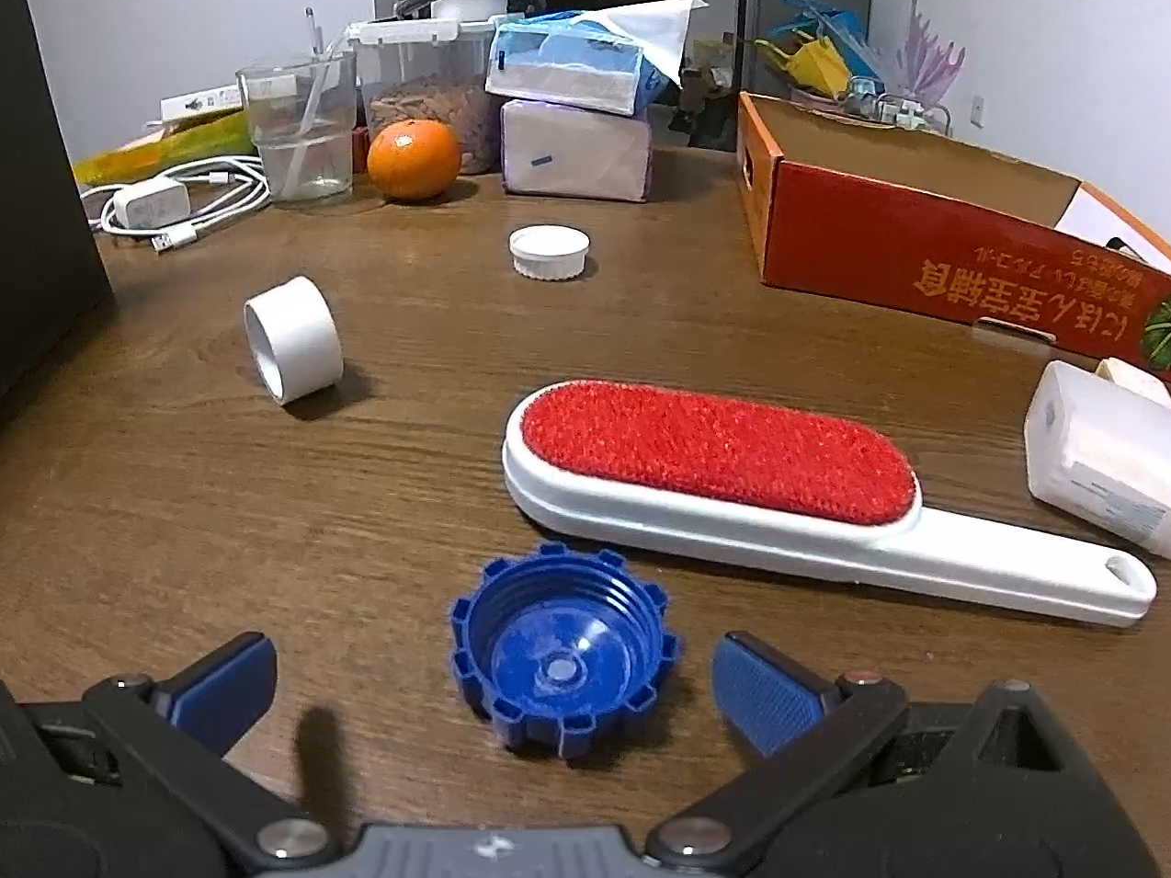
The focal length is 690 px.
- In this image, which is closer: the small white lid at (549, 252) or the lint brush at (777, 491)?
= lint brush
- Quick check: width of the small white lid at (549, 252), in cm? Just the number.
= 4.0
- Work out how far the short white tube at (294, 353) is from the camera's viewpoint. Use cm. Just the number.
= 23.9
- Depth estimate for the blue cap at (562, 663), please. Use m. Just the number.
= 0.163
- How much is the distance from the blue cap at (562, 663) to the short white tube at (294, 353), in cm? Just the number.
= 14.7
